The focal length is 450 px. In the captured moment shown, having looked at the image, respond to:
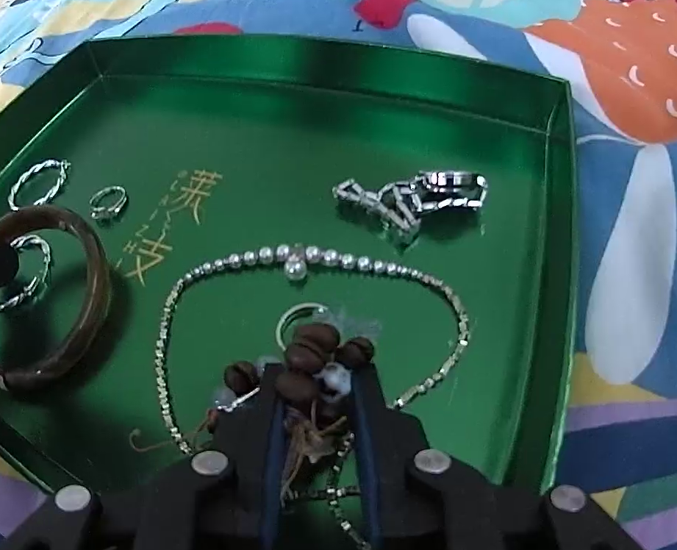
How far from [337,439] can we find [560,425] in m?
0.057

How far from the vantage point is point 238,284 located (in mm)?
159

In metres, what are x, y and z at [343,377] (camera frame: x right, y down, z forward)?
(0.001, 0.026, 0.112)

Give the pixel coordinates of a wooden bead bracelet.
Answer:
[317, 349]

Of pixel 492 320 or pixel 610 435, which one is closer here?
pixel 610 435

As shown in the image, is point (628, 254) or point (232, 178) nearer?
point (628, 254)

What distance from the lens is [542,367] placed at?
0.122 metres

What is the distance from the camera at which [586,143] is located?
17.0cm

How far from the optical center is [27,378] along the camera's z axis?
13.3 cm

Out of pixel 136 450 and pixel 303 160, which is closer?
pixel 136 450

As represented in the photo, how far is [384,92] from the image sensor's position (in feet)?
0.698

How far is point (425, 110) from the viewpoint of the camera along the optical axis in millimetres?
208

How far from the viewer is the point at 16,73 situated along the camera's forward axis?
0.304 meters

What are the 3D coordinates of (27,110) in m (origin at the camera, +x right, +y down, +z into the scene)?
(-0.195, -0.102, 0.220)

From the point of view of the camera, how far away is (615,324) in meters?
0.128

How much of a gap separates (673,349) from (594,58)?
7.19 inches

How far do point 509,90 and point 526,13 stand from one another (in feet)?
0.446
